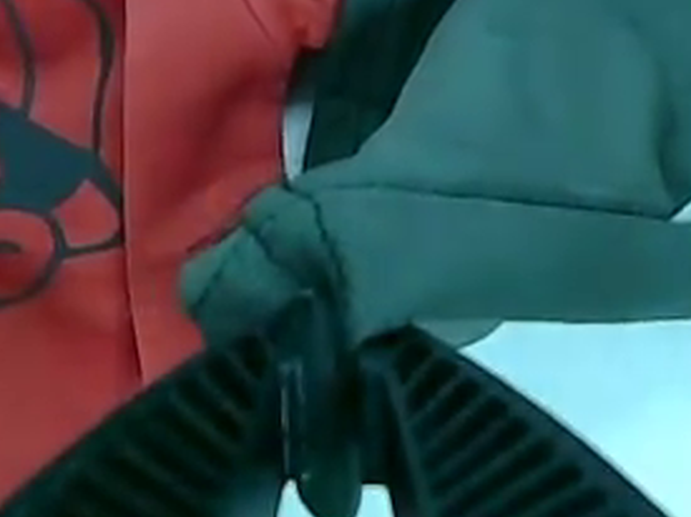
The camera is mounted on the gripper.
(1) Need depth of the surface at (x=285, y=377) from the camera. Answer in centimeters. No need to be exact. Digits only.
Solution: 12
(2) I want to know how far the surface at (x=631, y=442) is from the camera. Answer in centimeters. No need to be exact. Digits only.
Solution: 26
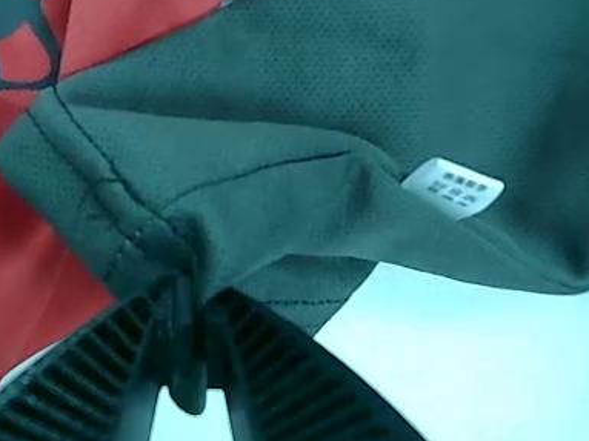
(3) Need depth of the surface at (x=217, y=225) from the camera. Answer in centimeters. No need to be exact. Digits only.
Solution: 14
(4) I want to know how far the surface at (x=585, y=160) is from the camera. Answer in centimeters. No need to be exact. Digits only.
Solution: 17
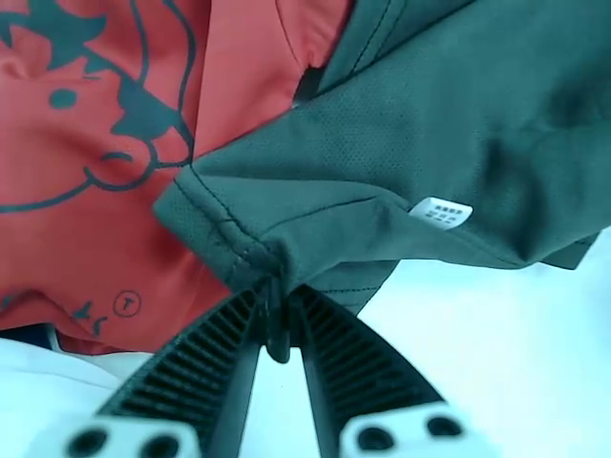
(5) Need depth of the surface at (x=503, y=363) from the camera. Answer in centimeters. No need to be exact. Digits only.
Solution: 19
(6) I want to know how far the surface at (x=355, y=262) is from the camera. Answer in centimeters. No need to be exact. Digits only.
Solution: 16
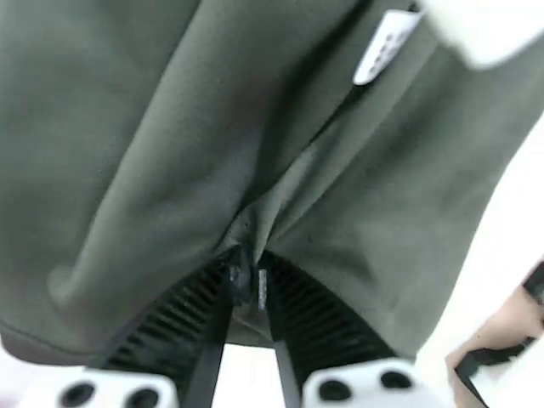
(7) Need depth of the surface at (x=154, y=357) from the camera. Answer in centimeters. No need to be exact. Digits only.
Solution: 8
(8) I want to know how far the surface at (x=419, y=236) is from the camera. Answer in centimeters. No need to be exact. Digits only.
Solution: 14
